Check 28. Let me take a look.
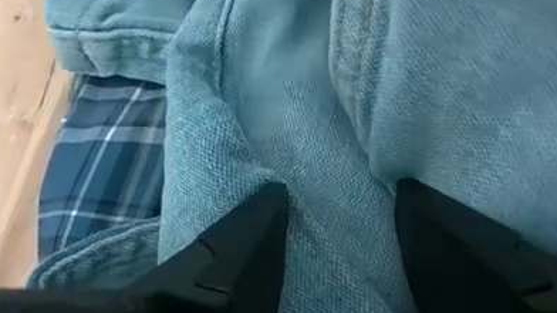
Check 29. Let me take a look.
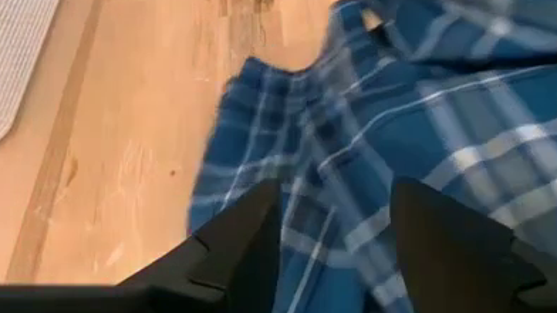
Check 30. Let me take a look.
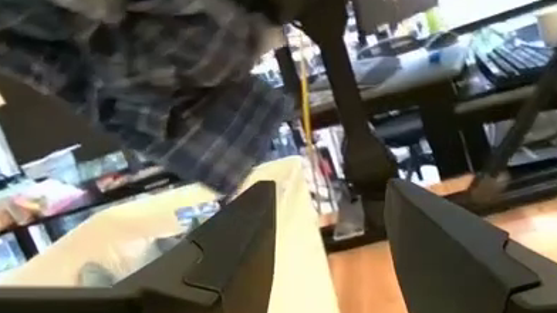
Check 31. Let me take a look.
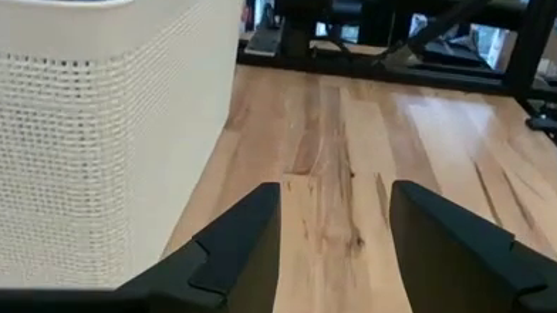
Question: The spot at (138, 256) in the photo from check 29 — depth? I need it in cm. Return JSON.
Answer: {"result_cm": 25.8}

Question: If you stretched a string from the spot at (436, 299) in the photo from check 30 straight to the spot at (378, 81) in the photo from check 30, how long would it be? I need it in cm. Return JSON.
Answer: {"result_cm": 122.3}

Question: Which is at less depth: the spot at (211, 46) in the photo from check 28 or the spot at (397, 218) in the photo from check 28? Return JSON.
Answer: {"result": "spot at (397, 218) in the photo from check 28"}

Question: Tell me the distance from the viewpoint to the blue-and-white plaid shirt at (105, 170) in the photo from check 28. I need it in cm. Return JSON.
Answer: {"result_cm": 15.0}

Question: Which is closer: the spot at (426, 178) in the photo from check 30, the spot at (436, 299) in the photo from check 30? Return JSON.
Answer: {"result": "spot at (436, 299) in the photo from check 30"}

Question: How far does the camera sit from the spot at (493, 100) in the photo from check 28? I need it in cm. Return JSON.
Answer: {"result_cm": 8.5}

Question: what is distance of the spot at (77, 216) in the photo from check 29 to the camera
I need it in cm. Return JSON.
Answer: {"result_cm": 27.4}

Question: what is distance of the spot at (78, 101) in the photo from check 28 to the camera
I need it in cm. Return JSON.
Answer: {"result_cm": 16.4}

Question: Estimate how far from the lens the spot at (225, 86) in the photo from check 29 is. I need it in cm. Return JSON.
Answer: {"result_cm": 31.9}

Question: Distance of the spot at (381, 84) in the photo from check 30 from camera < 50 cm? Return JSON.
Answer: {"result": false}

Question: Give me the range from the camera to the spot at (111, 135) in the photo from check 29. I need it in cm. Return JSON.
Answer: {"result_cm": 30.4}

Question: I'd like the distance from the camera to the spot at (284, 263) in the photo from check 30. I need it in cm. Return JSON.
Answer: {"result_cm": 42.4}

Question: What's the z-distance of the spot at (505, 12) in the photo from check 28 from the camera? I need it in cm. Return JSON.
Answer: {"result_cm": 8.0}

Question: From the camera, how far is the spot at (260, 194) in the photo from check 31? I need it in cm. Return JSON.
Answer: {"result_cm": 9.8}

